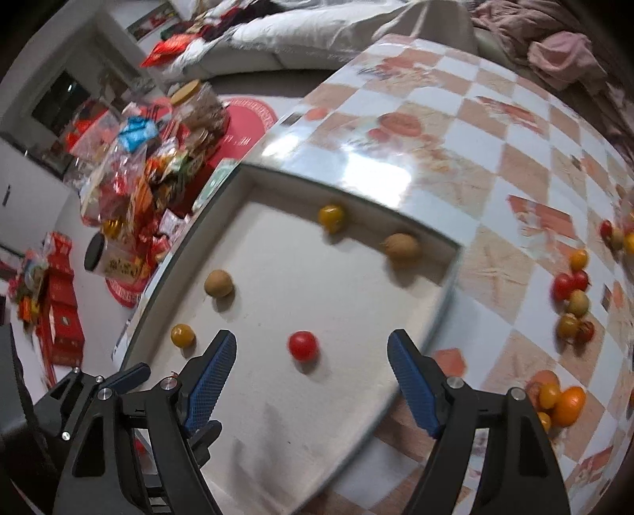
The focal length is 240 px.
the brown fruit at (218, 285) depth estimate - 18.9 cm.
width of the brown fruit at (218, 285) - 2.3 cm.
